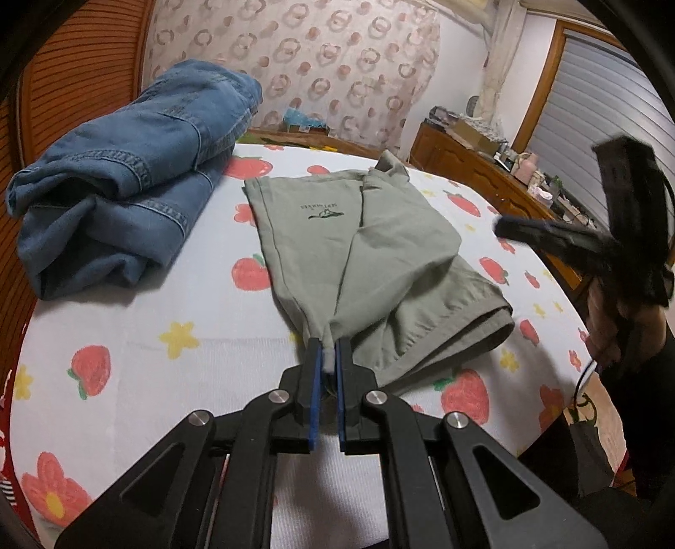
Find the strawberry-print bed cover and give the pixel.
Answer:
(127, 321)
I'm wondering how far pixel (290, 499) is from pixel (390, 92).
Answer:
93.7 in
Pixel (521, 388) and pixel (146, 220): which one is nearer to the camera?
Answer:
Pixel (146, 220)
